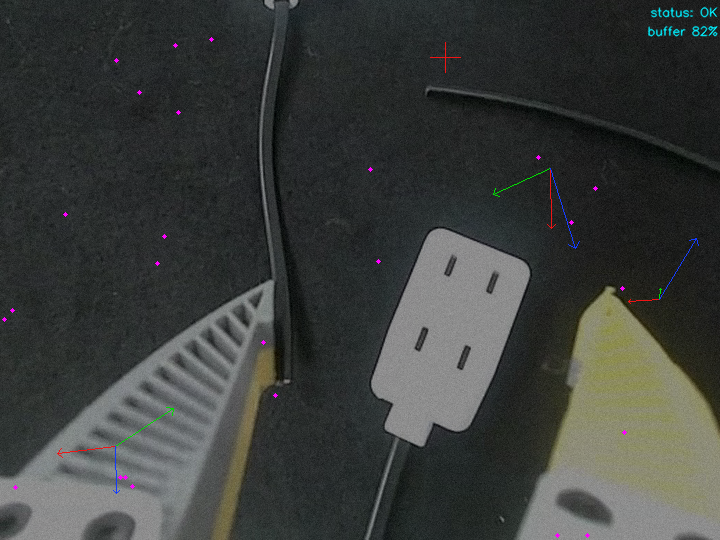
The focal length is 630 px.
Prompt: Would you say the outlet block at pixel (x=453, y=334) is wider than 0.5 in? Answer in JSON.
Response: {"answer": true}

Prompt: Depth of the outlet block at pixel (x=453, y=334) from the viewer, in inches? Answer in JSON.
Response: {"answer_in": 6.4}

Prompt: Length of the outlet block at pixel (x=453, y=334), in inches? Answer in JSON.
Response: {"answer_in": 2.2}

